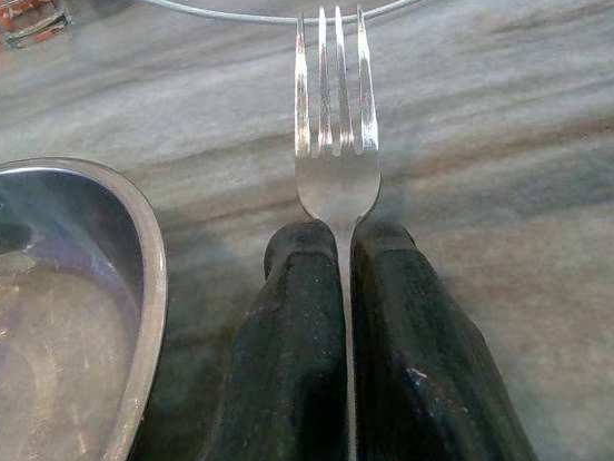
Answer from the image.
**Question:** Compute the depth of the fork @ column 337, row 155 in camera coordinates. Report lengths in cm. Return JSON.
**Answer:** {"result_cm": 13.0}

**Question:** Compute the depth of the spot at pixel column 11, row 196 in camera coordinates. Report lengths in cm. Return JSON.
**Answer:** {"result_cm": 13.2}

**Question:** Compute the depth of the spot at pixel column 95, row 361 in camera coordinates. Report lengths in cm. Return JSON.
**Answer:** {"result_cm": 11.2}

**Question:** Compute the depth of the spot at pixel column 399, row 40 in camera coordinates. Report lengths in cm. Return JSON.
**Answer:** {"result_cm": 19.3}

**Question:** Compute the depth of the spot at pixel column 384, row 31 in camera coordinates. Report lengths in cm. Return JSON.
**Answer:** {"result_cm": 20.2}

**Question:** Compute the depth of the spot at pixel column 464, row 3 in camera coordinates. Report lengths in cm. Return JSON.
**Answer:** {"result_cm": 20.3}

